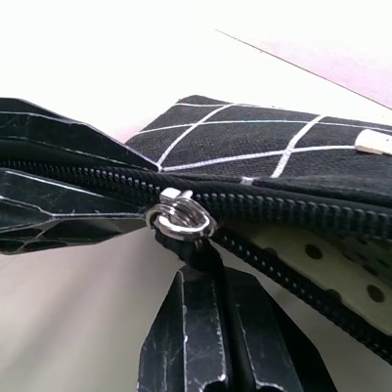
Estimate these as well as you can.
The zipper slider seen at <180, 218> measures 12 millimeters across.
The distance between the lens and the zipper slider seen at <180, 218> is 75 millimeters.
